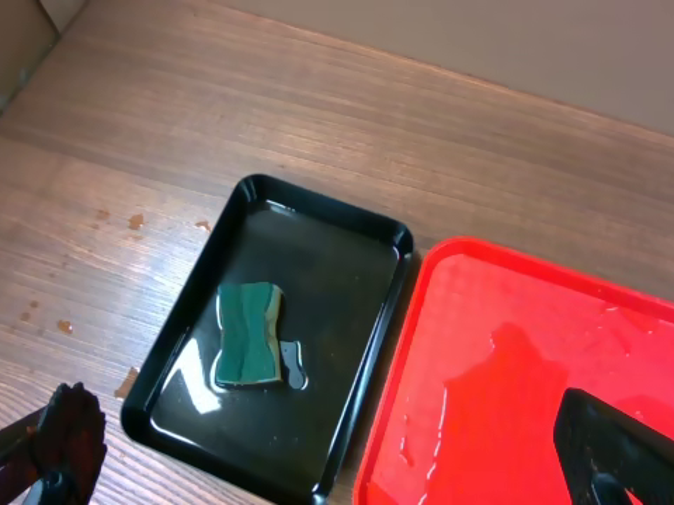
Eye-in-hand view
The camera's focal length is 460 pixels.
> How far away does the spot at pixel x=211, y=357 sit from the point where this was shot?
42.9 centimeters
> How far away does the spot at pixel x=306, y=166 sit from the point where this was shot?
51.1 centimeters
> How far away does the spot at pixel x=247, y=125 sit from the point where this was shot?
53.0 centimeters
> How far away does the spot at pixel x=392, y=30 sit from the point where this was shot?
54.5 centimeters
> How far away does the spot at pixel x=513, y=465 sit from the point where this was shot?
40.1 centimeters
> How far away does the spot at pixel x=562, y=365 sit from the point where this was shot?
43.4 centimeters
